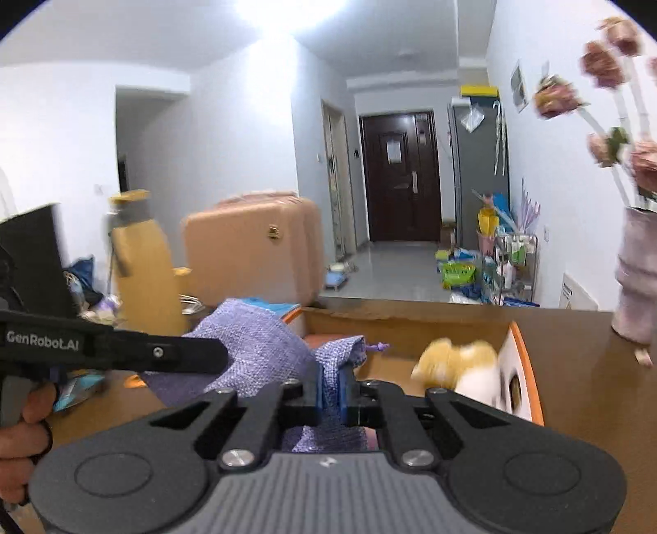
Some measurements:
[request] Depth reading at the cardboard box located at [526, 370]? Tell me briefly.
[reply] Somewhere near 0.26 m.
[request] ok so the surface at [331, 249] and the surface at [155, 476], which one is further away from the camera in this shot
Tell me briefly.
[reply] The farther one is the surface at [331, 249].
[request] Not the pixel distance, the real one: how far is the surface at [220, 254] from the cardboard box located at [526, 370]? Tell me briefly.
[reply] Roughly 0.59 m in a straight line.
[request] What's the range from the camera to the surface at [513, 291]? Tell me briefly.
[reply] Approximately 1.82 m.
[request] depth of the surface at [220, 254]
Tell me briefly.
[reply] 0.62 m.
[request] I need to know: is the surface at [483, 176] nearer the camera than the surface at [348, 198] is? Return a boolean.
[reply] true
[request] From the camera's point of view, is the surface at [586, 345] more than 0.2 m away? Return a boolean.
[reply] true
